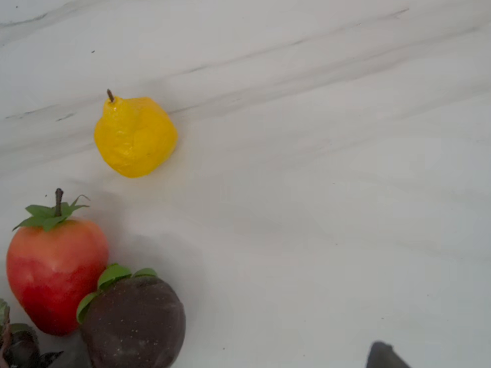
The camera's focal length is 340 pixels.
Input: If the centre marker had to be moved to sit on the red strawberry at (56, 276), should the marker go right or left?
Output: left
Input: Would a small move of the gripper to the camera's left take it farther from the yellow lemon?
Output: no
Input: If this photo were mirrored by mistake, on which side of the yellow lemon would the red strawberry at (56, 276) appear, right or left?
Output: right
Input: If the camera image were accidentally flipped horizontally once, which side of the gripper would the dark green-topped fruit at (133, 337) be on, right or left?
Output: right
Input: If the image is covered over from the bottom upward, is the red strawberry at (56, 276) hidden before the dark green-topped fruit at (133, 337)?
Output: no
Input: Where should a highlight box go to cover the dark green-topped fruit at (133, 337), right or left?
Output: left
